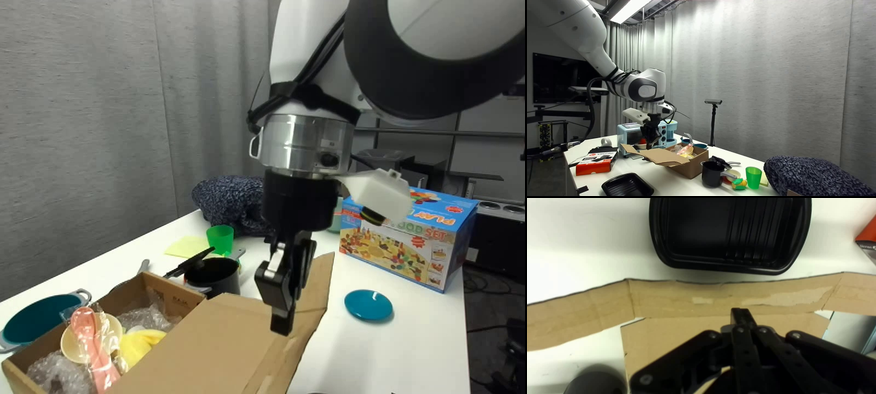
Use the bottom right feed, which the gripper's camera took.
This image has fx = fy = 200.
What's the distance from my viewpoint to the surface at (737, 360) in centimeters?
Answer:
It's 9.2 centimetres away.
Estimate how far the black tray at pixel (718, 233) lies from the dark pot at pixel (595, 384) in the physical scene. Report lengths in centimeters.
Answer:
That's roughly 33.1 centimetres.
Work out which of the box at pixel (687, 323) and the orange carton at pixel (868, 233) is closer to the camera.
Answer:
I'd say the box.
